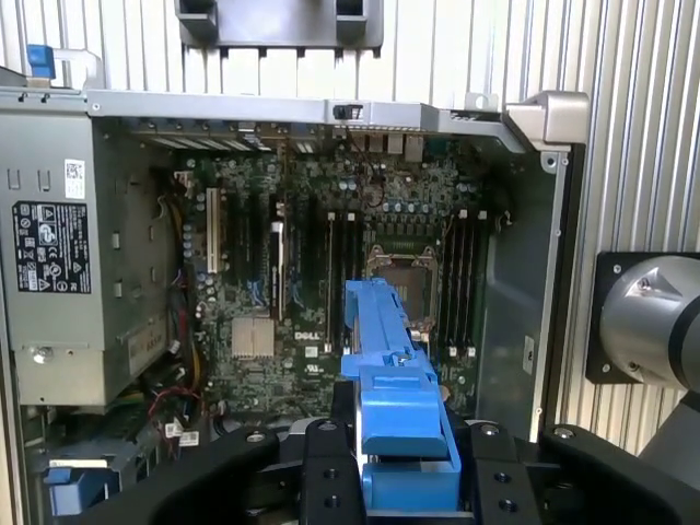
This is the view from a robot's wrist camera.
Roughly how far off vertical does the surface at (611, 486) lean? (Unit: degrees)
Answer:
around 13 deg
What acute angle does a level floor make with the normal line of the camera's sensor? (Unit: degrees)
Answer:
around 86 deg
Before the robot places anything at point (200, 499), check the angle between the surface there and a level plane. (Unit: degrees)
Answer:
around 54 deg
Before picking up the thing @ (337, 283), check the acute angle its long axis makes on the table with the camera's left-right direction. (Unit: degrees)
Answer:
around 89 deg
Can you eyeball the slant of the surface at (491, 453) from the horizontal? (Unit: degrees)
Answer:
around 89 deg
